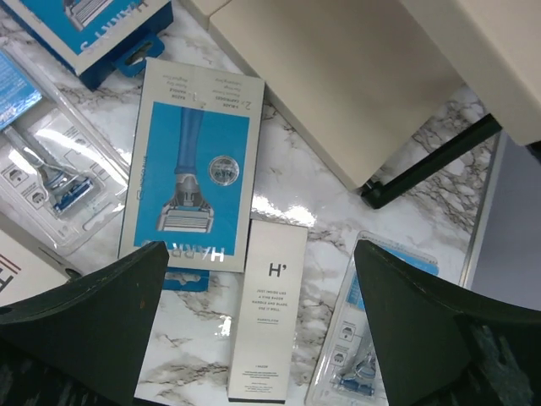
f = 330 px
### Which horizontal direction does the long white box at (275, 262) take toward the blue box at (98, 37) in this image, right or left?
left

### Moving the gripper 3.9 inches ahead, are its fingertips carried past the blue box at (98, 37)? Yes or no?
No.

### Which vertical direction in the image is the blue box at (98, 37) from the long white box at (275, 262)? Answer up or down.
up

